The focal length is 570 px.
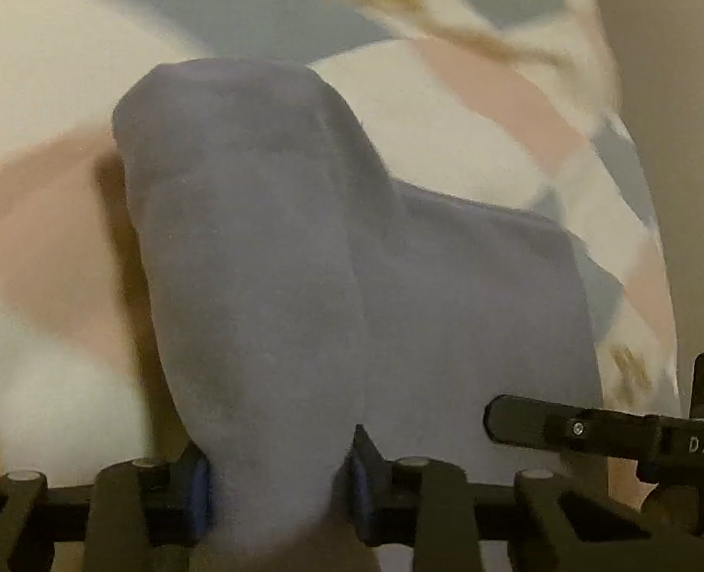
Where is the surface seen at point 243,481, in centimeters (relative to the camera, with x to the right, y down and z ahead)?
(-2.3, 4.3, 11.7)

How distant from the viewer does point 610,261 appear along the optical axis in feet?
1.489

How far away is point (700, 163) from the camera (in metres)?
1.221

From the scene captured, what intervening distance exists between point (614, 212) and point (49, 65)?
1.583ft

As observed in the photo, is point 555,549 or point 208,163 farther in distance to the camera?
point 208,163

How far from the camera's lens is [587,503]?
0.085 meters

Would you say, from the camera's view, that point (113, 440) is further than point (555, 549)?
Yes

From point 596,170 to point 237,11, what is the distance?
0.372 meters

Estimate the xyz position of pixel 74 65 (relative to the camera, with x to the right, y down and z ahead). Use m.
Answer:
(-0.093, -0.077, 0.167)

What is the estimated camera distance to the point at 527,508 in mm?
86

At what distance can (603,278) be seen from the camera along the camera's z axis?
433mm

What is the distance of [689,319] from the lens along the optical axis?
4.130 feet

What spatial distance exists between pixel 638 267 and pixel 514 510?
0.493m

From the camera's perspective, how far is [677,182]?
1275 millimetres

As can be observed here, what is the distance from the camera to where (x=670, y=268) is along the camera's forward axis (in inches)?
51.23

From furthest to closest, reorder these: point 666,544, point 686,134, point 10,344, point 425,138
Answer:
point 686,134, point 425,138, point 10,344, point 666,544

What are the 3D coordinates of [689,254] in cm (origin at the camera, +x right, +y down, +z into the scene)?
(86.8, -8.3, 126.2)

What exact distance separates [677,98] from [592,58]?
100.5 cm

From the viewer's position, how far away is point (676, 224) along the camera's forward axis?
1.283 meters

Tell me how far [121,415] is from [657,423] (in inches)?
8.91

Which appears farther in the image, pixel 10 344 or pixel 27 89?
pixel 27 89

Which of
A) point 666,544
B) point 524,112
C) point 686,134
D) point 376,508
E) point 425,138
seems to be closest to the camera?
point 666,544

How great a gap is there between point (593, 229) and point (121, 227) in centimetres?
39.4
